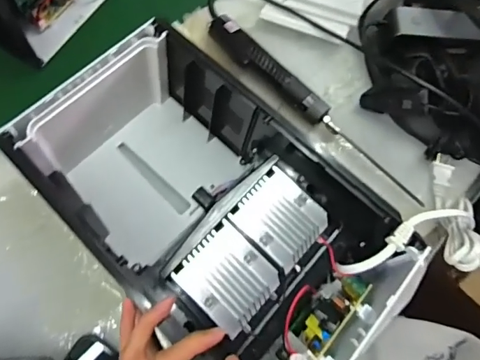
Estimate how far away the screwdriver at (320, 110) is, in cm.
54.8
